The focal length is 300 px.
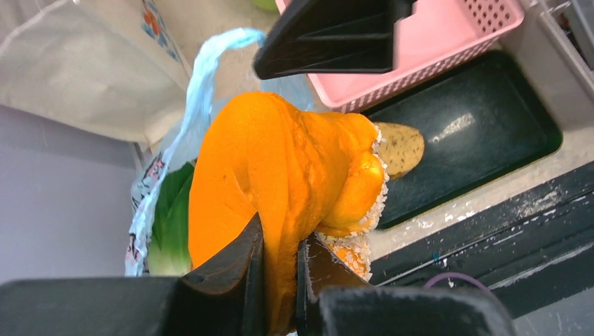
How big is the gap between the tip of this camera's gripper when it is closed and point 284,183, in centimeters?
5.2

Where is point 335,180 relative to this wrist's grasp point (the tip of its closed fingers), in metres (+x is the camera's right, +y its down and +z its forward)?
(0.021, -0.020, -0.027)

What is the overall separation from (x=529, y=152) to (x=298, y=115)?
47.8cm

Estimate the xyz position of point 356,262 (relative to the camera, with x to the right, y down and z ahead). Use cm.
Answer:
(2.6, 4.5, 14.6)

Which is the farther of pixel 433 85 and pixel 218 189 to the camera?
pixel 433 85

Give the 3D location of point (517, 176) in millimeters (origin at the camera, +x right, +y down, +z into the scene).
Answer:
(328, 8, 451)

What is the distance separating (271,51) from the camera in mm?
164

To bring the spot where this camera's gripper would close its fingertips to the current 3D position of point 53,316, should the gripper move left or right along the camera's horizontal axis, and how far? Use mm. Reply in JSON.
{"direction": "left", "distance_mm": 17}

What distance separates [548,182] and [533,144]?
6.0 cm

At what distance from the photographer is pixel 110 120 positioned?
427 millimetres

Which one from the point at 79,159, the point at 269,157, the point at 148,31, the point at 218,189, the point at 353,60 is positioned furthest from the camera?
the point at 79,159

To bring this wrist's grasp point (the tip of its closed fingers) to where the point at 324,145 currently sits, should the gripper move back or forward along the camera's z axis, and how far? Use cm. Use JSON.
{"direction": "back", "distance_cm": 2.8}

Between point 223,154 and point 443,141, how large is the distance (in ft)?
1.41

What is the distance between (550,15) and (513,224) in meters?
0.28

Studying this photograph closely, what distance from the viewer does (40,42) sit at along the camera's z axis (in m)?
0.29

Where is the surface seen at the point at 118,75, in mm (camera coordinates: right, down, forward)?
(-228, -118, 369)

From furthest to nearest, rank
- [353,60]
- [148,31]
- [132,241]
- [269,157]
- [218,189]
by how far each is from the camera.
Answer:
[148,31]
[132,241]
[353,60]
[218,189]
[269,157]

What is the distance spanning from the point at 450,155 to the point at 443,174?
0.108 feet

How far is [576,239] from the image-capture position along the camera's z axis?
0.42m

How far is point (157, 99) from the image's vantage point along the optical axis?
44.8 centimetres

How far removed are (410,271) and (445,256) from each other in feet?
0.19

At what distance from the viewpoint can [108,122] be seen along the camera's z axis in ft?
1.40

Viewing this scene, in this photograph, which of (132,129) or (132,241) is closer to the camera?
(132,241)

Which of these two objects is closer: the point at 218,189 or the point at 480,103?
the point at 218,189

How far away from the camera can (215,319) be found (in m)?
0.04

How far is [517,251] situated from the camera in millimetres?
433

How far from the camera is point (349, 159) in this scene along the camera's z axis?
0.14 metres
